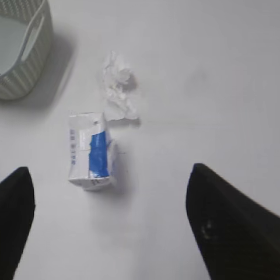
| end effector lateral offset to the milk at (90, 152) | Left by 1.6cm |
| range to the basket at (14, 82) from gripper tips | 24.0cm |
